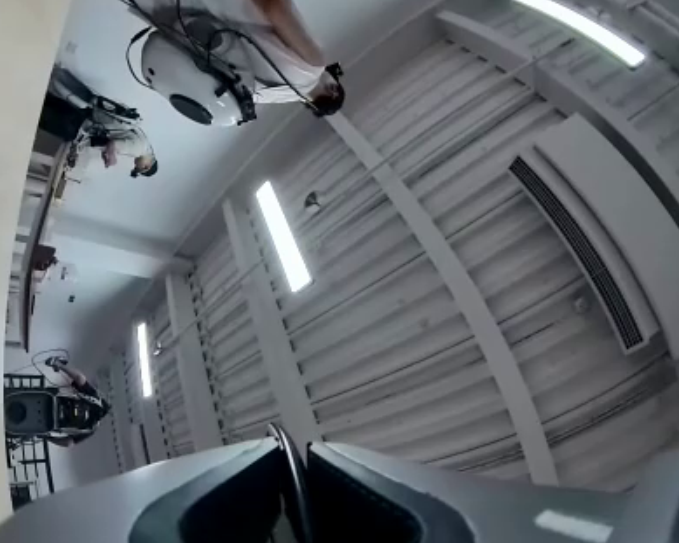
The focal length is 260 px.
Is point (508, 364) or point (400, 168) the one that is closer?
point (508, 364)

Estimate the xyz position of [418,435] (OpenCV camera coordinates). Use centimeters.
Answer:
(68.6, 129.3, 188.4)

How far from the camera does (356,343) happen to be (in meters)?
2.357

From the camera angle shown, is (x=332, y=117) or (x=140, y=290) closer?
(x=332, y=117)

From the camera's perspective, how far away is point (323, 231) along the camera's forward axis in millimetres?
2871

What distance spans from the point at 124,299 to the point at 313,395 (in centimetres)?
418.4

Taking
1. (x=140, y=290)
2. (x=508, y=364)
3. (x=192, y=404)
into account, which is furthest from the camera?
(x=140, y=290)

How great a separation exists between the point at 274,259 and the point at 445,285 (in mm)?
1940

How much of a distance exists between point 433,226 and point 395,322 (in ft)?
2.754

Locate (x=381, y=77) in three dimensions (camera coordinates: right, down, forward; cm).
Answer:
(59.2, -241.2, 304.5)

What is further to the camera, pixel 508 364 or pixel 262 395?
pixel 262 395

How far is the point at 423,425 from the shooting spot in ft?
6.209

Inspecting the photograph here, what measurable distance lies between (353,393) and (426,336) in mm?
828

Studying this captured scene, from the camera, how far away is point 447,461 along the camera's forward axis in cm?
171.7

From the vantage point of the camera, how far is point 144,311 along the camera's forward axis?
4273 millimetres

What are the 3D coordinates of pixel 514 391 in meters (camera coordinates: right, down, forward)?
(1.174, 0.731, 1.511)

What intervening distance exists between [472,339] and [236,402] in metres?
2.760

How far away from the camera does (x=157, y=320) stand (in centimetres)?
422.7

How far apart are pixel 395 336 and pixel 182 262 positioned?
351.6 centimetres

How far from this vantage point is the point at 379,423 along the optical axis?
205.1 cm

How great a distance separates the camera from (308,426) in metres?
2.233

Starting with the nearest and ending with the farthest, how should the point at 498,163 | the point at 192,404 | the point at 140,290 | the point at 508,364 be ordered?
the point at 508,364, the point at 498,163, the point at 192,404, the point at 140,290

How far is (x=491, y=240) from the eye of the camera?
2.056m
